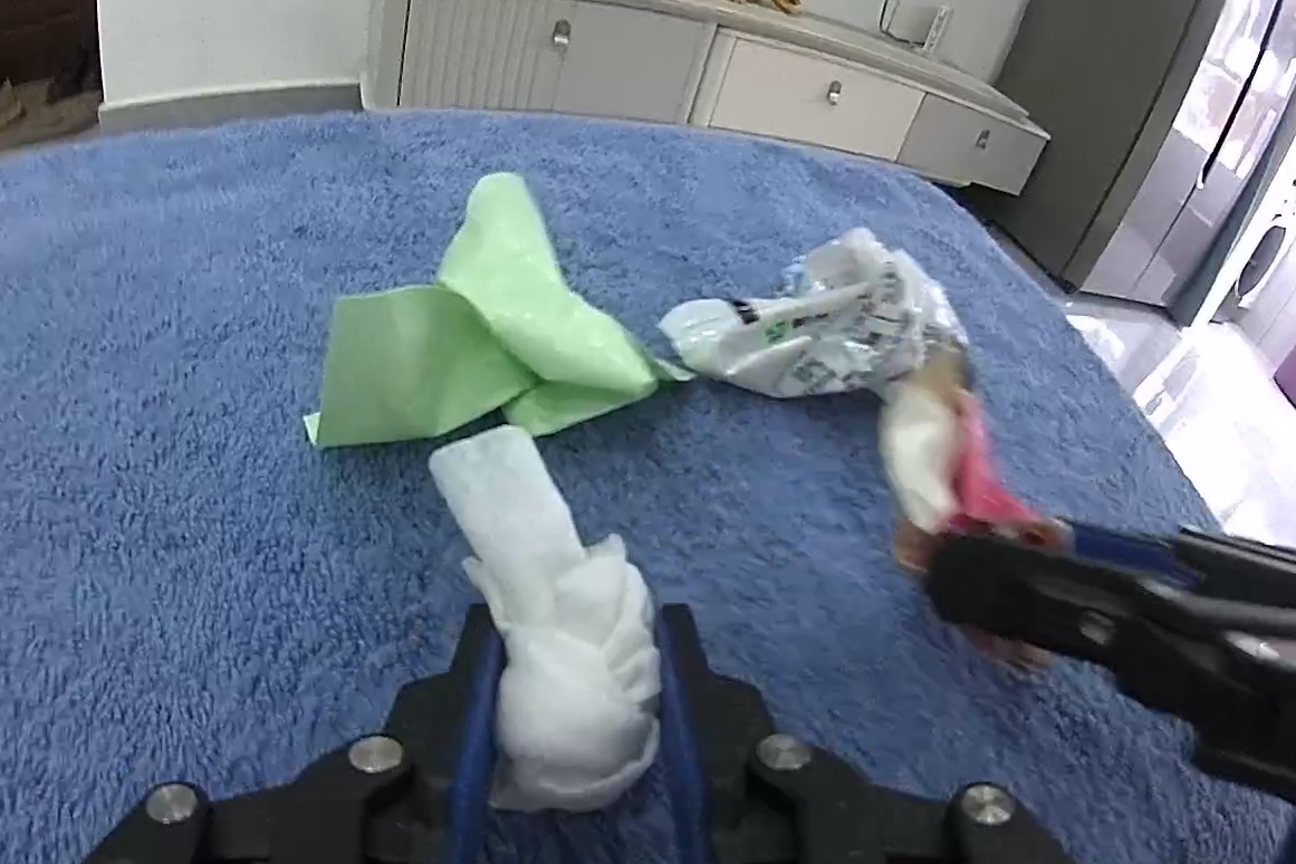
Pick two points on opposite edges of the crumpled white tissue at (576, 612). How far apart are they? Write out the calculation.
True size ≈ 2.6 cm
Opposite edges: (494, 627), (652, 599)
Size in the image = √((652 − 494)² + (627 − 599)²) = 160 px
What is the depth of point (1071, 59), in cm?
138.7
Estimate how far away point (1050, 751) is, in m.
0.13
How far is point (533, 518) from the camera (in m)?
0.12
